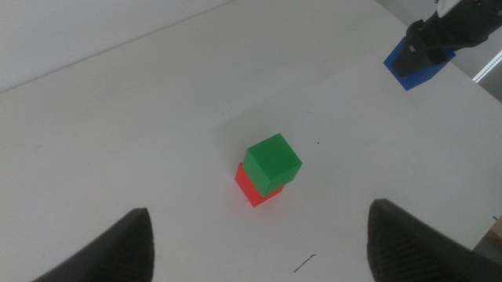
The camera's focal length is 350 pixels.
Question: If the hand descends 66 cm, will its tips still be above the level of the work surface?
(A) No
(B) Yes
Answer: A

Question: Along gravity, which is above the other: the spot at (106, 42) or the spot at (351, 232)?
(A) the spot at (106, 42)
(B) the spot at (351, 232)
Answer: A

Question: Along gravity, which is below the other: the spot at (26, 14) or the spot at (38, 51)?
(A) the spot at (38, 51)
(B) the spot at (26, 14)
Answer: A

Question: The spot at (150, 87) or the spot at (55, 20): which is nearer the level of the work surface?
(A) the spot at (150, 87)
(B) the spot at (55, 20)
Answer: A

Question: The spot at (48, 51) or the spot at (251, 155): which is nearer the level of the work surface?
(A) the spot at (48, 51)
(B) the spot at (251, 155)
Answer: A

